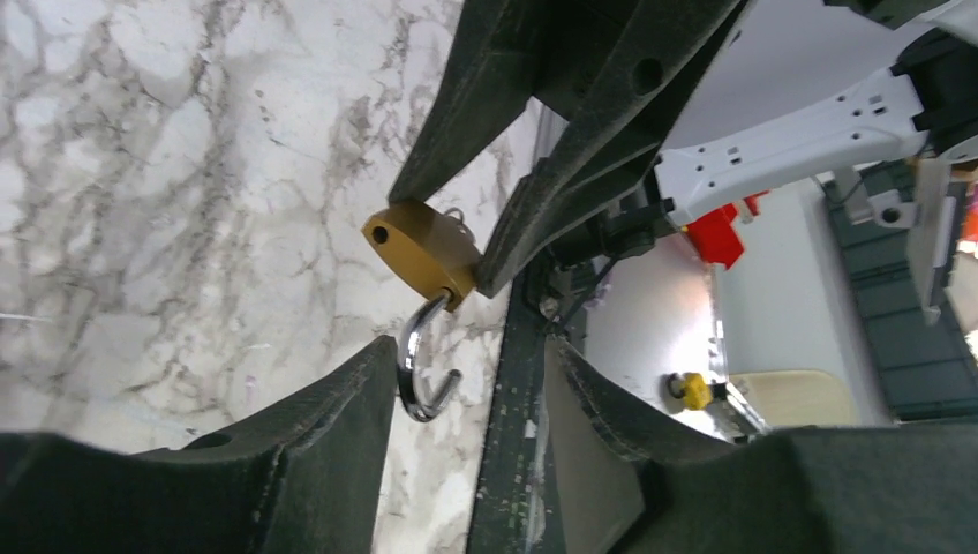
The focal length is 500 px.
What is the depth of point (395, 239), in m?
0.15
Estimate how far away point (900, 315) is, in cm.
203.1
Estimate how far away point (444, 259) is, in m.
0.15
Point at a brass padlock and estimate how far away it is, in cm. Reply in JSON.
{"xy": [419, 239], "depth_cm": 14.9}
